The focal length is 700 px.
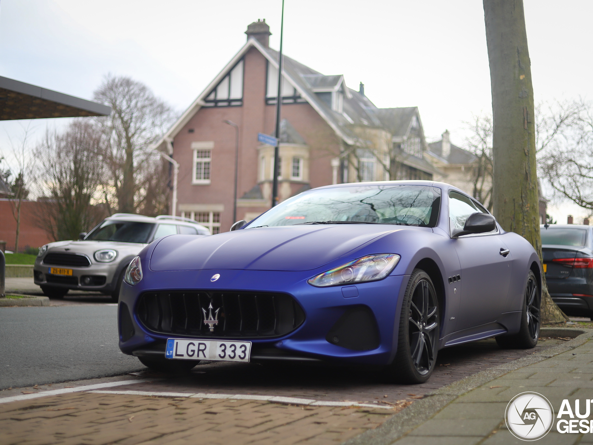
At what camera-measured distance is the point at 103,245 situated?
43.1ft

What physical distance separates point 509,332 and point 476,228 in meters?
1.40

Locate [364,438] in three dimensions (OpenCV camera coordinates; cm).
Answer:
(29, 91, 295)

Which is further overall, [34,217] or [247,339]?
[34,217]

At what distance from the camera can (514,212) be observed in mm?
8582

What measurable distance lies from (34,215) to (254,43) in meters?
18.4

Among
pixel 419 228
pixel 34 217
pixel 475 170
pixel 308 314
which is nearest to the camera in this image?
pixel 308 314

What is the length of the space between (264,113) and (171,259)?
3921cm

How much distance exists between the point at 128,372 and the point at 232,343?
137 centimetres

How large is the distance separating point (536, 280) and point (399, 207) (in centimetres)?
238

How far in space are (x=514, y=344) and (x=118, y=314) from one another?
12.3ft

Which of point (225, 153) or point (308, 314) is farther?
point (225, 153)

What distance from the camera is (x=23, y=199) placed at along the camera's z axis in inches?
1277

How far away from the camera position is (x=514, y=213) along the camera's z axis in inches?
338

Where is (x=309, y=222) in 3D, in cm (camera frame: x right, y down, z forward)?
(10, 0, 548)

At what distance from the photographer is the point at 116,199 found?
3225cm

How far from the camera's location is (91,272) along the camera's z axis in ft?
41.4

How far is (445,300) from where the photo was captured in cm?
490

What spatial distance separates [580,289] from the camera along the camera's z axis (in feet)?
30.6

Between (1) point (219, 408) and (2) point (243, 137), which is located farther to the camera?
(2) point (243, 137)

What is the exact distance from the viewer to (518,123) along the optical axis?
28.1 feet

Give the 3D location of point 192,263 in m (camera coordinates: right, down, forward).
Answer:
(-0.68, 0.27, 4.54)

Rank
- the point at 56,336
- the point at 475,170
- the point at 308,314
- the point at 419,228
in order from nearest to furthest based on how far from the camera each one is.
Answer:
the point at 308,314 → the point at 419,228 → the point at 56,336 → the point at 475,170
